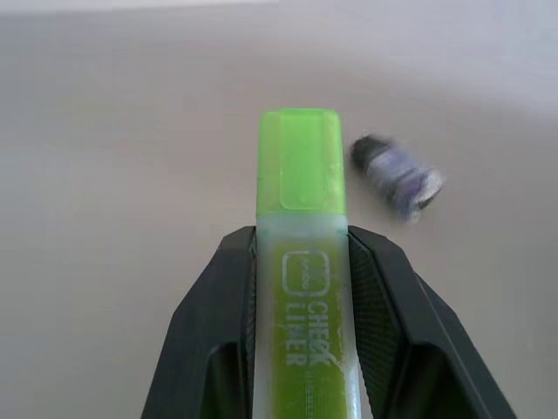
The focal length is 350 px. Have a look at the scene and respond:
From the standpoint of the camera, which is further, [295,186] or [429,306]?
[295,186]

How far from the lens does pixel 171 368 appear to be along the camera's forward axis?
5.6cm

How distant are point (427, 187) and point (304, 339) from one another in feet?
0.387

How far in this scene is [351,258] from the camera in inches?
3.29

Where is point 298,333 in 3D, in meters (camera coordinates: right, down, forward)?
(0.004, 0.027, 0.077)

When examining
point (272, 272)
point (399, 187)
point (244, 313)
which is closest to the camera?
point (244, 313)

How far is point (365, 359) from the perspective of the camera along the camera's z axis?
72 mm

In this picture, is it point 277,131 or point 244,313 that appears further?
point 277,131

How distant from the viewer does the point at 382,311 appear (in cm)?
6.4

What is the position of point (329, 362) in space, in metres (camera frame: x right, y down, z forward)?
(0.011, 0.033, 0.075)

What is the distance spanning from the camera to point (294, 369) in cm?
7.4

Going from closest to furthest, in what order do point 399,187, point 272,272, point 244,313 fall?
point 244,313
point 272,272
point 399,187

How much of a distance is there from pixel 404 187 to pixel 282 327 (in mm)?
118

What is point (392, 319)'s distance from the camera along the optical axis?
0.060m

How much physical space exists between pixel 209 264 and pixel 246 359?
0.022m

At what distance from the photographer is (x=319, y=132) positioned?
96 millimetres

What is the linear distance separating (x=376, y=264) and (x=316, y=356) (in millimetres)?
24

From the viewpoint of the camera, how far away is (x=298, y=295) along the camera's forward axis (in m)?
0.079

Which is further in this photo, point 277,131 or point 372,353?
point 277,131

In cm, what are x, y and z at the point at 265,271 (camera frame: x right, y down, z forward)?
(-0.3, 1.4, 8.2)

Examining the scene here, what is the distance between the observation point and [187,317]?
0.062 metres

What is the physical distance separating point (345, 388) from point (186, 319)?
0.038 meters
